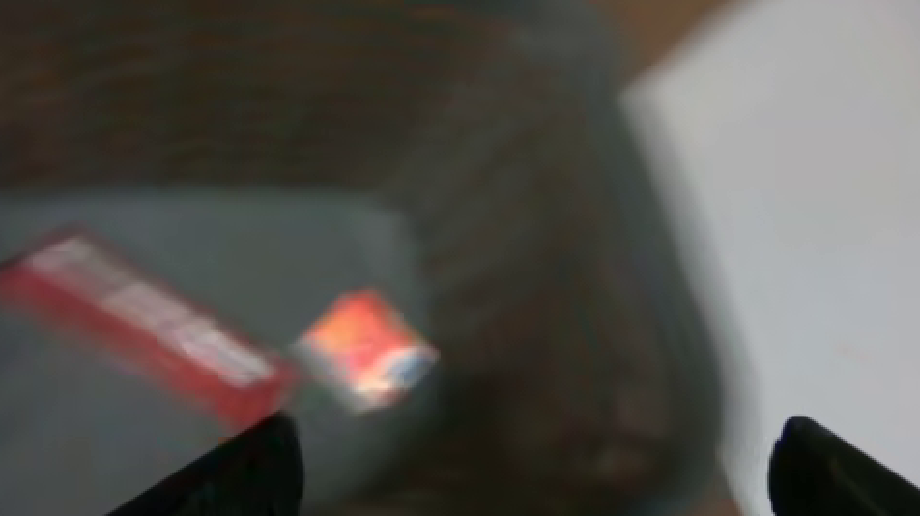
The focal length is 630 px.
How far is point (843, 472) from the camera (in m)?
0.075
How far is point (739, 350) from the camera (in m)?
0.653
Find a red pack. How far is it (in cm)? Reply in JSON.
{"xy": [132, 321], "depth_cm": 38.9}
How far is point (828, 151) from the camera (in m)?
0.570
